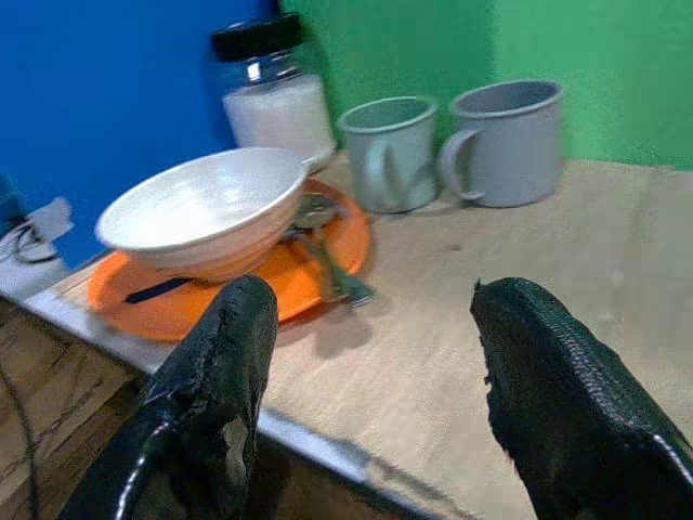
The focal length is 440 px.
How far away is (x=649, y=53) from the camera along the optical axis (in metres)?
0.335

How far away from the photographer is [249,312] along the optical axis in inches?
3.29

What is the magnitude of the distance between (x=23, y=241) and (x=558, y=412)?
0.619 m

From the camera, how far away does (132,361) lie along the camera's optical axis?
297 millimetres

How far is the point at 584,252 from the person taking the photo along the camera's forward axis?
0.977 ft

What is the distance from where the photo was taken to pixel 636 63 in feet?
1.122

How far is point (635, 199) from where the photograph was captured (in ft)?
1.107

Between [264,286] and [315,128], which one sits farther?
[315,128]

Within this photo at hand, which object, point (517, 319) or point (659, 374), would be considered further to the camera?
point (659, 374)

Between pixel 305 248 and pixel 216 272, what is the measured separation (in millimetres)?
71

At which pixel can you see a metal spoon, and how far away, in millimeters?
(325, 261), 310 millimeters

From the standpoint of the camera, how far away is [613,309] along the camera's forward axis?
0.252 meters

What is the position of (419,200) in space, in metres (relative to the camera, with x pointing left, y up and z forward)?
(-0.063, 0.047, 0.382)

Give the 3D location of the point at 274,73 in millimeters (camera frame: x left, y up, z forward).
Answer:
(74, 186, 447)

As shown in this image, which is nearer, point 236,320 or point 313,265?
point 236,320

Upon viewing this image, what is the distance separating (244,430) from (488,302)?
0.181 feet

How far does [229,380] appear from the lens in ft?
0.223

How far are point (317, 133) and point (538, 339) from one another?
44.2cm
